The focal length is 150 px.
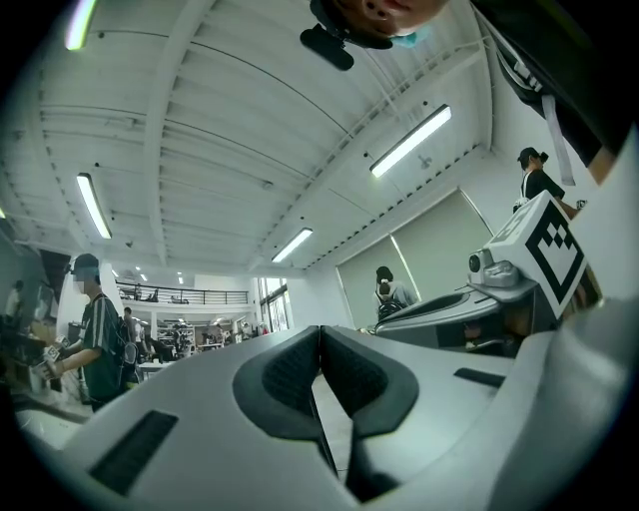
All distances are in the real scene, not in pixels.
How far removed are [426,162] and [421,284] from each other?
2584 mm

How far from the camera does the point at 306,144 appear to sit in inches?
64.37

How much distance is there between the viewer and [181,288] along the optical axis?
13.617 feet

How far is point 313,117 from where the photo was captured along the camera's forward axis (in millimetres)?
1349

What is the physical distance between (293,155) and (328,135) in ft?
1.71

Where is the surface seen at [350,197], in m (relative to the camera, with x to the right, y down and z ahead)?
(0.583, -1.081, 2.717)

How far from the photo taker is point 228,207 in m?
2.14

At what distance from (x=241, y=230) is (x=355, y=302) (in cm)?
344.1

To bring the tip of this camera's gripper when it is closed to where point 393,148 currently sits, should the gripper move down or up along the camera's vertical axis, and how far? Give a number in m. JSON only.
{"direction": "up", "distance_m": 1.328}

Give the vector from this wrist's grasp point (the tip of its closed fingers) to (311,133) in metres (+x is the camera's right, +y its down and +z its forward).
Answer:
(-0.116, -1.504, 1.409)

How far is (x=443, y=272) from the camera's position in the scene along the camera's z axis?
9.163 ft

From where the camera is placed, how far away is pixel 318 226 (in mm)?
3278

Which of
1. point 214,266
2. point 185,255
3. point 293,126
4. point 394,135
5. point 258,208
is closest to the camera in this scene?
point 293,126

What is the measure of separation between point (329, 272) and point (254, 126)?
4.01m

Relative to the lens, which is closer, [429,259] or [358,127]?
[358,127]

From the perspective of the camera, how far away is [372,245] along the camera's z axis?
12.816 ft

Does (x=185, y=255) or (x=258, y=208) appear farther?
(x=185, y=255)

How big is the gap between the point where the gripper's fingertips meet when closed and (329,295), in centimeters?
461.0

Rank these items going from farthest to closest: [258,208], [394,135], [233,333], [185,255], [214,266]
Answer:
1. [233,333]
2. [214,266]
3. [185,255]
4. [258,208]
5. [394,135]

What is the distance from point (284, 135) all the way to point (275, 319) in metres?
5.68

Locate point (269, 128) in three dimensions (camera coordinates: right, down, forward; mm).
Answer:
(-566, -1401, 1339)

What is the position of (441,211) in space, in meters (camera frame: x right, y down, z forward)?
(2.776, -0.985, 2.826)

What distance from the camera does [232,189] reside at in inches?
74.08

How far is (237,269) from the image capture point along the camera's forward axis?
3768 mm

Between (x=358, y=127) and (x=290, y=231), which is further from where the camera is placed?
(x=290, y=231)

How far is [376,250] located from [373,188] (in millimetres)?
1736

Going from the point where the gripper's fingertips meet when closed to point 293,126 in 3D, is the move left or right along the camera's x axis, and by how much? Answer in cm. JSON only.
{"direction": "left", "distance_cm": 31.4}
